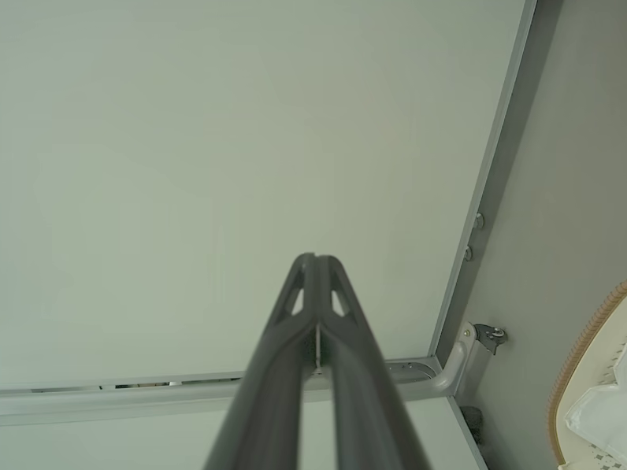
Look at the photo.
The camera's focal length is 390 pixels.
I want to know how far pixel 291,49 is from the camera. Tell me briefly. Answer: Pixel 291,49 has a depth from the camera of 61.1 cm.
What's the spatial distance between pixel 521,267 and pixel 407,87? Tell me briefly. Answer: distance from pixel 521,267 to pixel 407,87 is roughly 41.3 cm
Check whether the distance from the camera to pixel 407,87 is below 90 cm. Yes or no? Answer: yes
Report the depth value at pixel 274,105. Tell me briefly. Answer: From where the picture was taken, pixel 274,105 is about 65.2 cm away.
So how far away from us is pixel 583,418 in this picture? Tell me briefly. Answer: Pixel 583,418 lies at roughly 46.8 cm from the camera.
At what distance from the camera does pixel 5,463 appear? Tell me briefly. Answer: From the viewpoint of this photo, pixel 5,463 is 71.7 cm away.
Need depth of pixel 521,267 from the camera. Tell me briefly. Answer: Pixel 521,267 sits 76.5 cm from the camera.
